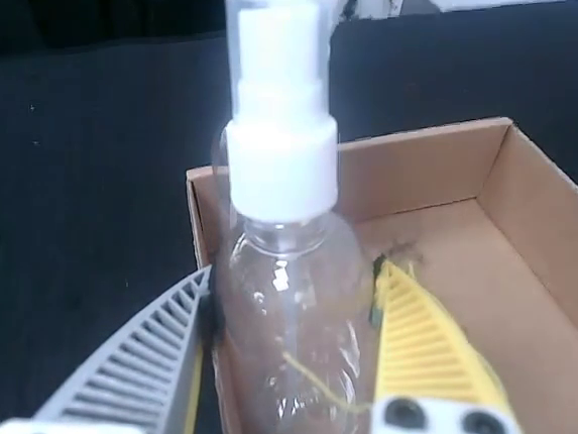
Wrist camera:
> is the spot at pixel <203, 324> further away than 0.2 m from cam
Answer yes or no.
No
